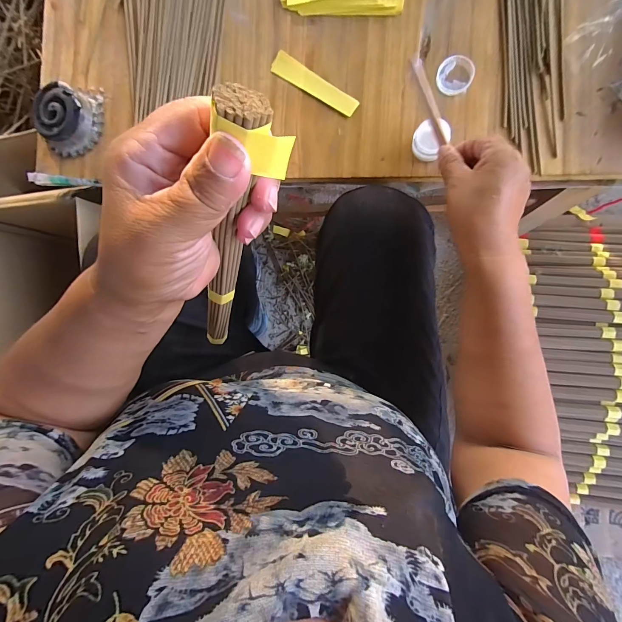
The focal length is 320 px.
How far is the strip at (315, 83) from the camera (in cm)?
37.7
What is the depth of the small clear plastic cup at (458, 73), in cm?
35.0
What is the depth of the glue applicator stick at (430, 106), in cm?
31.3
